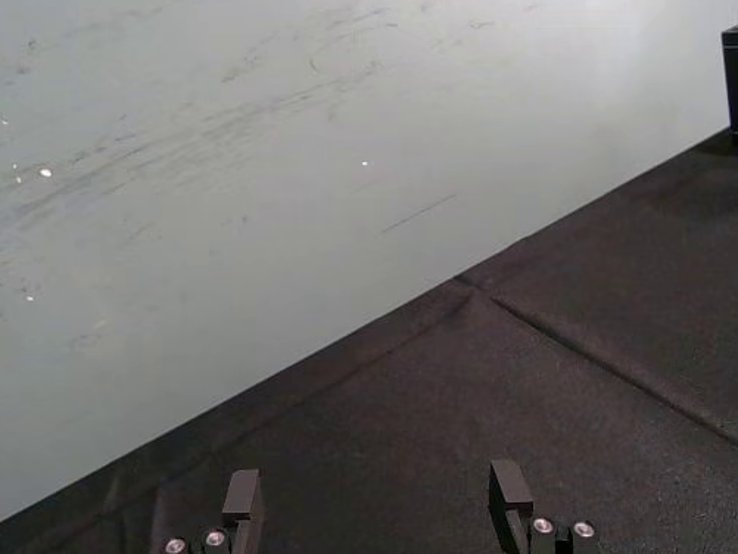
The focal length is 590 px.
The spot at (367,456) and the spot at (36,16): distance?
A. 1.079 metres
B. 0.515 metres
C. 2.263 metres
B
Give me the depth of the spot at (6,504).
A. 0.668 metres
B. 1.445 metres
A
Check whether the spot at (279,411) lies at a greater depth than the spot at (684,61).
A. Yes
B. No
B
